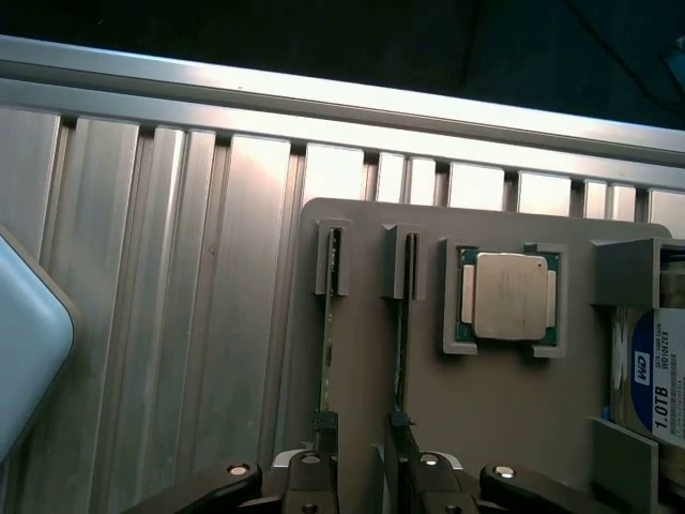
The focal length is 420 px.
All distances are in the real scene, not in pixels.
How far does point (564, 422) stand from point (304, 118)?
216 mm

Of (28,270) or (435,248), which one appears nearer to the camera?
(28,270)

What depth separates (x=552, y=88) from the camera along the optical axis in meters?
1.186

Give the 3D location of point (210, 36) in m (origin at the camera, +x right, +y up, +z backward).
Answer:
(-0.347, 0.595, -1.105)

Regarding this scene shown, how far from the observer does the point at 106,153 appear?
0.219 m

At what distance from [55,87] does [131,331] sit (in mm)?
134

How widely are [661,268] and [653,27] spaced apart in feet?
4.889

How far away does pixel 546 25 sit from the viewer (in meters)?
1.203

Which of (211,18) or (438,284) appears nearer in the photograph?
(438,284)

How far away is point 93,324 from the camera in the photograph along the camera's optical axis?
0.700 feet

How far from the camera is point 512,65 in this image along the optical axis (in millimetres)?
1178

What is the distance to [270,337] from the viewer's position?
0.724 ft

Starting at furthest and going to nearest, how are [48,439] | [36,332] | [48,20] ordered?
[48,20], [48,439], [36,332]

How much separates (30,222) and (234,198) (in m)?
0.104

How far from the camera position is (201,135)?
224mm

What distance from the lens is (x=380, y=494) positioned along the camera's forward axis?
0.686 feet

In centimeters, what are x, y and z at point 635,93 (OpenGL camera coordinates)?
(85.9, 49.3, -121.9)

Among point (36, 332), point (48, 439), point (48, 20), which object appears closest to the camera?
point (36, 332)

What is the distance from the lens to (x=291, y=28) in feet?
3.700

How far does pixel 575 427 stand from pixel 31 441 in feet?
0.919

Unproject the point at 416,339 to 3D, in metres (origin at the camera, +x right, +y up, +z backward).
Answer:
(0.039, -0.040, -0.218)

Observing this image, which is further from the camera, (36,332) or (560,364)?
(560,364)

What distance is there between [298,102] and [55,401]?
19.9cm
